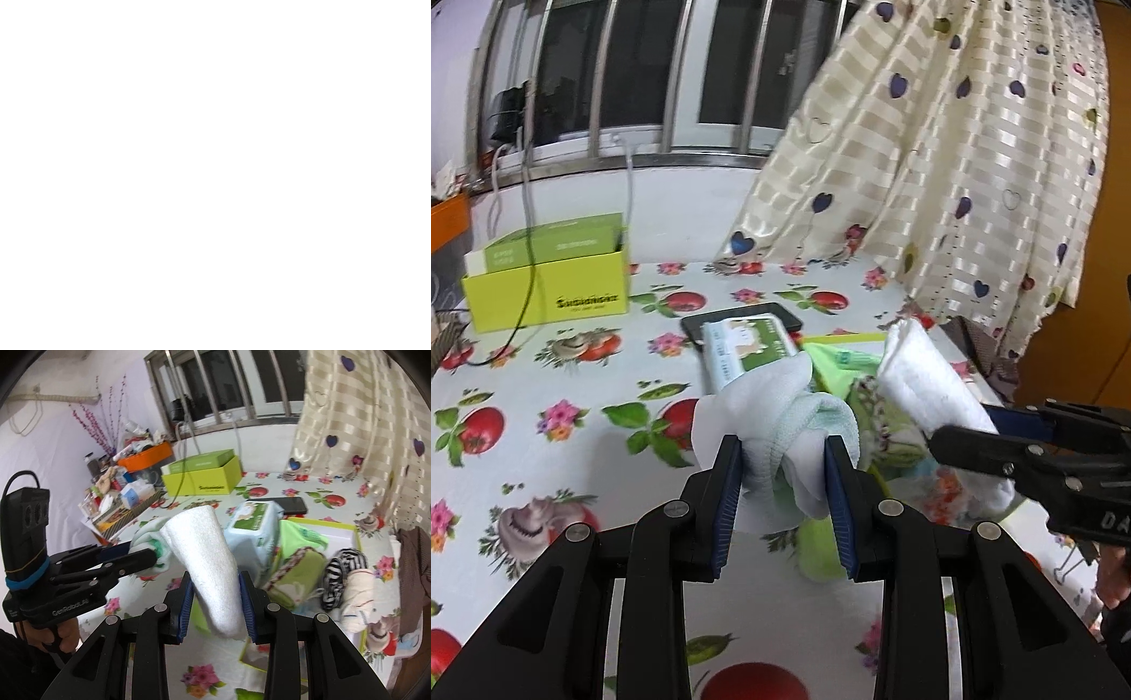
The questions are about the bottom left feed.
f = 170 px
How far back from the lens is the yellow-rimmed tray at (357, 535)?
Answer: approx. 230 millimetres
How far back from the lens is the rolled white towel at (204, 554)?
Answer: approx. 110 millimetres
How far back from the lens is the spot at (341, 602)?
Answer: approx. 157 millimetres
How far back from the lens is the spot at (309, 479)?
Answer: approx. 498 millimetres
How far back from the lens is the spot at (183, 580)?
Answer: approx. 104 millimetres
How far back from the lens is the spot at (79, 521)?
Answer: approx. 915 millimetres
